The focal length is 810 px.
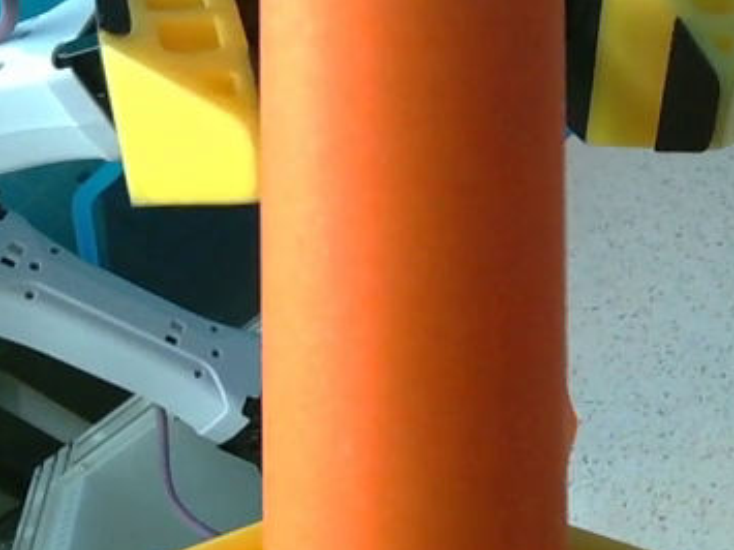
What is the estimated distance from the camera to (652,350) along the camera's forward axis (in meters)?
0.53

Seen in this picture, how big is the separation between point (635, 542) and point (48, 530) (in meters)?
0.73

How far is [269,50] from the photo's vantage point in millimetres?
54

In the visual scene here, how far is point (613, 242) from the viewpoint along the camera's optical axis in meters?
0.62

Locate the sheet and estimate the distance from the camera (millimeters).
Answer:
[406, 267], 49 millimeters

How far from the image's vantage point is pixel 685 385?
0.50 metres

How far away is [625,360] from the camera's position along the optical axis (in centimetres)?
54.3

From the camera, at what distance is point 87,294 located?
1.629 feet

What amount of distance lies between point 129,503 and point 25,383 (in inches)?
42.49

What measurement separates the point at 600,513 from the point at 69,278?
1.153ft

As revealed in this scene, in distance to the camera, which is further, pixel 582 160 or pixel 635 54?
pixel 582 160

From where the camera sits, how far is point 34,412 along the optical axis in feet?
6.10

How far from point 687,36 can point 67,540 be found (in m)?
0.91

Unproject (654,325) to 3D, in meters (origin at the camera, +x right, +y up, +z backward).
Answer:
(0.195, -0.034, -0.543)

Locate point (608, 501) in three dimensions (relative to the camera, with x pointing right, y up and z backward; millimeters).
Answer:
(147, -137, -489)

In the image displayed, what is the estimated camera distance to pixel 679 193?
1.965 ft

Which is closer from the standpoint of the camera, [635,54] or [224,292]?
[635,54]
